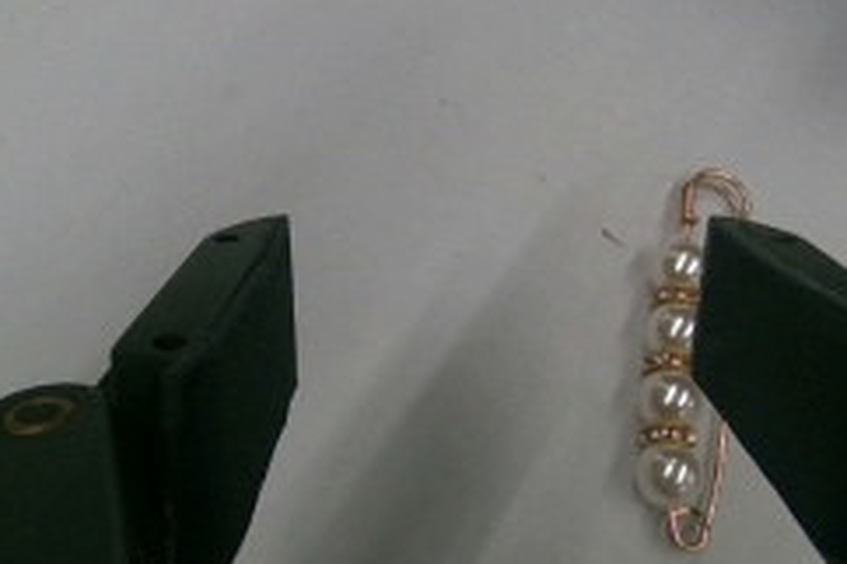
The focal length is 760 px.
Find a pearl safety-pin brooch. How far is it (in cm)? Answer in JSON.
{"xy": [677, 488], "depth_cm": 13.3}
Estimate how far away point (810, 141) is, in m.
0.171
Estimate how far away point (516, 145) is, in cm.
15.8
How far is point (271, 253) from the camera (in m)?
0.093
